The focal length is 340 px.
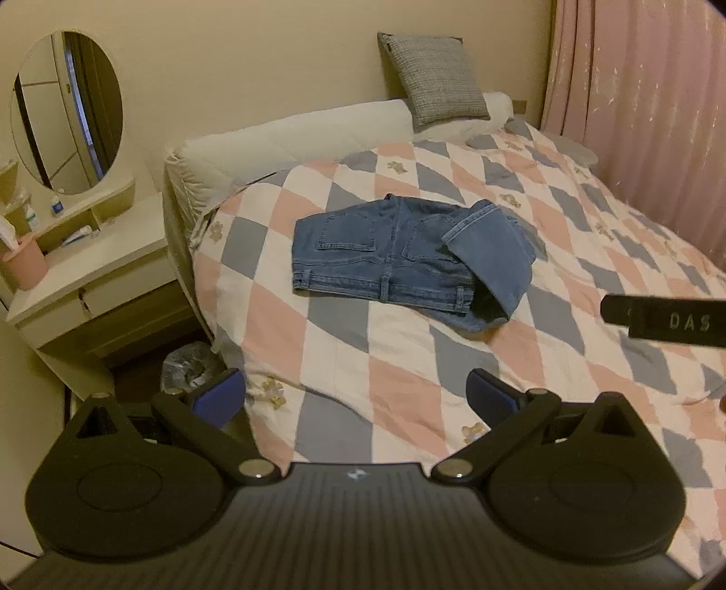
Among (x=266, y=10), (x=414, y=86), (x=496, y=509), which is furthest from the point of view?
(x=414, y=86)

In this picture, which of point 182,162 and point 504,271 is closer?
point 504,271

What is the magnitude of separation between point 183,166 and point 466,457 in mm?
1102

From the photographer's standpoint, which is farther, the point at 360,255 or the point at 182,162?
the point at 182,162

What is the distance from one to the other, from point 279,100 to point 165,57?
1.475 feet

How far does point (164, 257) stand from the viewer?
83.4 cm

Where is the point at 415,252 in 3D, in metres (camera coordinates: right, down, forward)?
(0.127, -0.081, 0.718)

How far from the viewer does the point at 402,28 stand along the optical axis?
107.4cm

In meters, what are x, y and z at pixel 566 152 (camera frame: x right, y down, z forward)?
(1.139, -0.744, 1.461)

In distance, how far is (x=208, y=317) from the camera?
30.43 inches

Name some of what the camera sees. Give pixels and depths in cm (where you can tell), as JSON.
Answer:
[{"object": "oval mirror", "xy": [68, 114]}, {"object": "checked quilt", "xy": [363, 363], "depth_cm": 60.8}, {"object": "white dressing table", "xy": [91, 268], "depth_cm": 73.2}, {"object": "pink cup", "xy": [25, 263]}, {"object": "grey cushion", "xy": [436, 77], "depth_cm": 110.6}, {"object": "bin", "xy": [191, 368], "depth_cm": 117.2}]

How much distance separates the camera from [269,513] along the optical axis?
0.047 metres

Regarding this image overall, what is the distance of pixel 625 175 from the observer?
4.553 feet

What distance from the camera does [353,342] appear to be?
2.074 ft

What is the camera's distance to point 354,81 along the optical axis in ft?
3.731

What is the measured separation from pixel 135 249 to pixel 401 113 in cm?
102.5

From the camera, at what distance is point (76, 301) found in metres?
0.719

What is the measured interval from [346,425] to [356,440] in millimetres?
33
